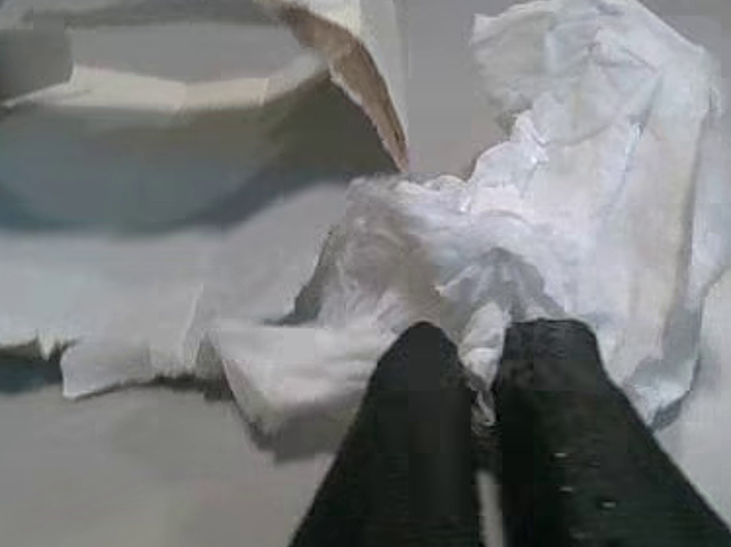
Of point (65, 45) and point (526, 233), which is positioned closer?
point (526, 233)

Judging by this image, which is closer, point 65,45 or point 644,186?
point 644,186

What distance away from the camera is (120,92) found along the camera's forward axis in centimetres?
18.8

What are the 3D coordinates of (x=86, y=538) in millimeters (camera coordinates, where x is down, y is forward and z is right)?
(36, 108, -37)

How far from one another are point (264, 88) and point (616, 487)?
145 mm

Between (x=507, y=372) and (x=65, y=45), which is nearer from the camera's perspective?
(x=507, y=372)

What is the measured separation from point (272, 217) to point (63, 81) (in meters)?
0.070

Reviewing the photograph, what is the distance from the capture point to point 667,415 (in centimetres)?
10.7

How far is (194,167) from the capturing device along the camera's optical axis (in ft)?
0.540

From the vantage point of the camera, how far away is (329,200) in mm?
153

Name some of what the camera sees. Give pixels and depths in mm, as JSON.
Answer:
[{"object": "tissue", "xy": [565, 202], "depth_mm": 116}]

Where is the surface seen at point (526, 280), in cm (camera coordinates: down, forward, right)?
(0.1, 10.3, 2.1)

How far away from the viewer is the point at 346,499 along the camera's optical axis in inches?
2.64

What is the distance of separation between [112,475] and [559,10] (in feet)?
0.341

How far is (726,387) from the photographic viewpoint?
0.360ft

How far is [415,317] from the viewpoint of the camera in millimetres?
109

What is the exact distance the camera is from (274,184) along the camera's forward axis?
0.159 m

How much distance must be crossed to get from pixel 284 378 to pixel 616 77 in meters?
0.072
